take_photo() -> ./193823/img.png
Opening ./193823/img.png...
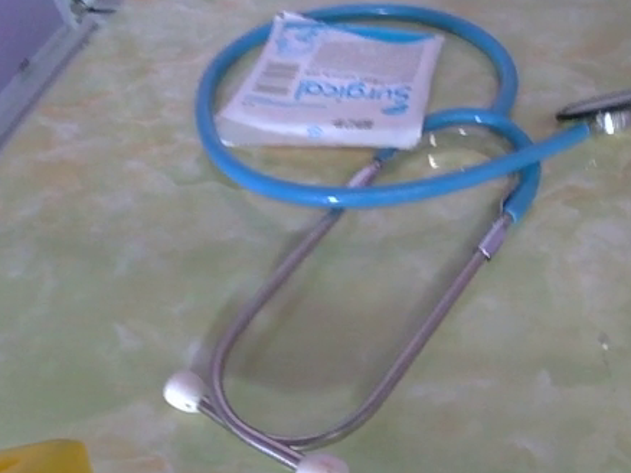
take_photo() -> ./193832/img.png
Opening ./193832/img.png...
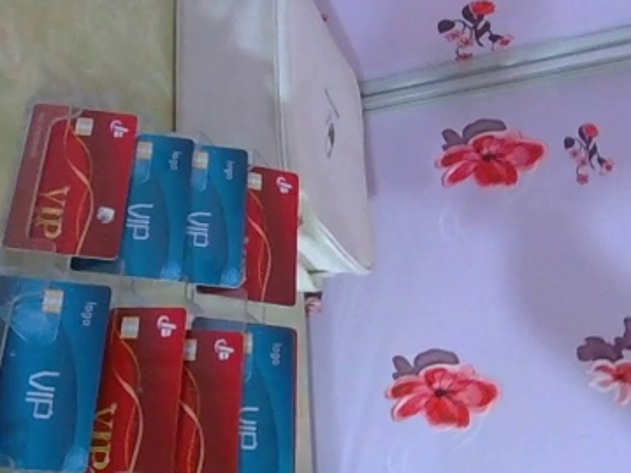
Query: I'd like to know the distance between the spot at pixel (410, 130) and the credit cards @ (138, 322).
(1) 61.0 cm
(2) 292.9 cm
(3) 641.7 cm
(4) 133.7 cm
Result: 1
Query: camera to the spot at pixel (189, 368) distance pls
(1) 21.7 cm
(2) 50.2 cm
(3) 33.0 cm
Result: 3
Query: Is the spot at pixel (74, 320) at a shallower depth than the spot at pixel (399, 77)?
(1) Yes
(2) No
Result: 1
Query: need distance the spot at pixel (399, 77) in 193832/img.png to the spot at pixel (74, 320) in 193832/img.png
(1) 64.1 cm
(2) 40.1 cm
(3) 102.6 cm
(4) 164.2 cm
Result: 1
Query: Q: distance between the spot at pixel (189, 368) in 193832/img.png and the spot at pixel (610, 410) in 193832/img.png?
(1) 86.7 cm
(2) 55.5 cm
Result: 2
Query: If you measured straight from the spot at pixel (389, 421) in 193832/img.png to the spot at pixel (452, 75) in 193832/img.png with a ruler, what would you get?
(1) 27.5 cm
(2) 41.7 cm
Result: 2
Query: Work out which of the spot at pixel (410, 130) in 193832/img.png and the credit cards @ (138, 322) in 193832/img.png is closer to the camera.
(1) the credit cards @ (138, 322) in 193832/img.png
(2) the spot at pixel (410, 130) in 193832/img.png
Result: 1
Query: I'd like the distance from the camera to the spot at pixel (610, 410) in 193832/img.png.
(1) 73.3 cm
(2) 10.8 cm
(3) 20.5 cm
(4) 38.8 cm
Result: 1
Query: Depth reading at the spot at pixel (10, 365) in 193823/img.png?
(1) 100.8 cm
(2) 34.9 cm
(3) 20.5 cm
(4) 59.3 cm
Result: 3
